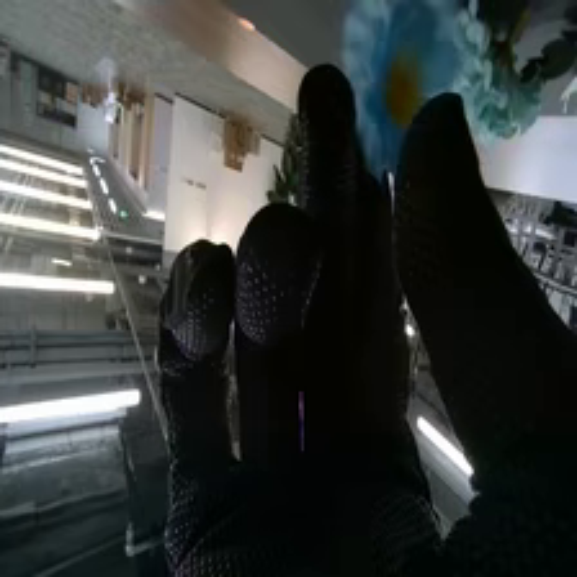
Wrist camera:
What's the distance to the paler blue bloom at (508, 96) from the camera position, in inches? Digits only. 5.3
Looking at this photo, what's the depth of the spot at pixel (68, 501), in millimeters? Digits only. 2701
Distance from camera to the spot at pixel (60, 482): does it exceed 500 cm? no
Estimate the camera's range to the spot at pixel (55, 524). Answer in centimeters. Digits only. 254.9
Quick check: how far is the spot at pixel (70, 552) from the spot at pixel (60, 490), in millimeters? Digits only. 471
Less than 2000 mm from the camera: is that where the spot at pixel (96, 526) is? no
